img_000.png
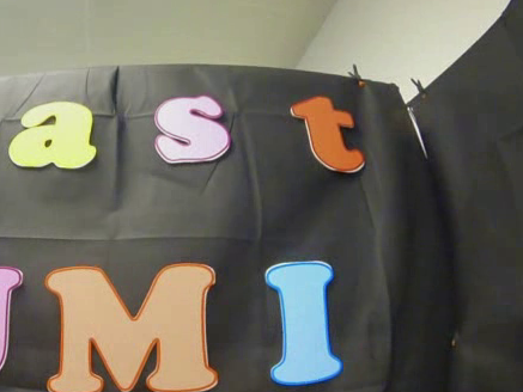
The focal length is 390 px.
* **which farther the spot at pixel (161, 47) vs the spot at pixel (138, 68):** The spot at pixel (161, 47).
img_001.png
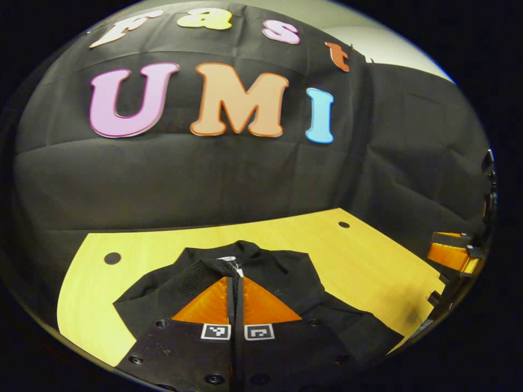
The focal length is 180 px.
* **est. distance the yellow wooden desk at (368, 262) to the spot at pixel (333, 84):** 84 centimeters.
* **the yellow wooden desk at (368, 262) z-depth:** 44 centimeters.
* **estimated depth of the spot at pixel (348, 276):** 38 centimeters.
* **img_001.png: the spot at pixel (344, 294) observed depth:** 31 centimeters.
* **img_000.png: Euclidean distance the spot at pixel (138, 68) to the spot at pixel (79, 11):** 120 centimeters.
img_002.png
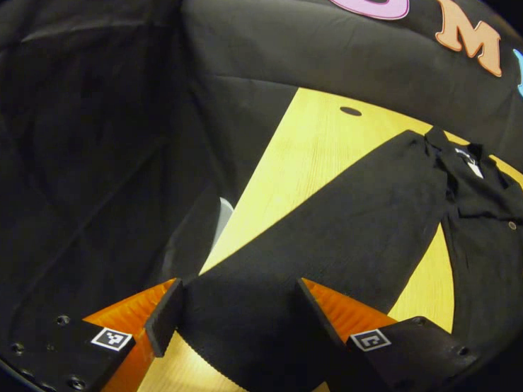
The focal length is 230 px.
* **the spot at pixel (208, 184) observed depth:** 93 centimeters.
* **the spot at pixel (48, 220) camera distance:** 24 centimeters.
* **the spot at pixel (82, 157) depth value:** 29 centimeters.
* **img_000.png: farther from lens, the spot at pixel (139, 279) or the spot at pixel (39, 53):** The spot at pixel (39, 53).
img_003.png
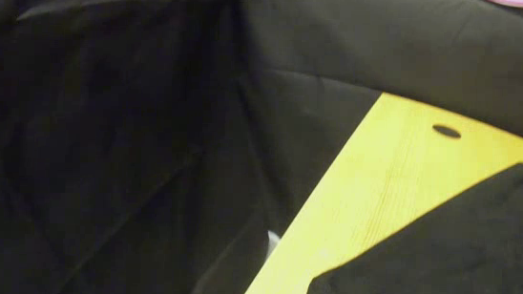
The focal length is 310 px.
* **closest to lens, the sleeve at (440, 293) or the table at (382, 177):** The sleeve.
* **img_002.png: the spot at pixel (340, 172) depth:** 27 centimeters.
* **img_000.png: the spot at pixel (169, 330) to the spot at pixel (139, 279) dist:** 14 centimeters.
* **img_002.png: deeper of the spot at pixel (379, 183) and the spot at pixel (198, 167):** The spot at pixel (198, 167).
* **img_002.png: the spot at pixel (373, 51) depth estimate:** 46 centimeters.
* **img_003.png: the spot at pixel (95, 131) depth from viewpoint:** 38 centimeters.
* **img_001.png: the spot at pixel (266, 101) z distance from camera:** 50 centimeters.
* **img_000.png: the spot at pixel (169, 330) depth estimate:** 75 centimeters.
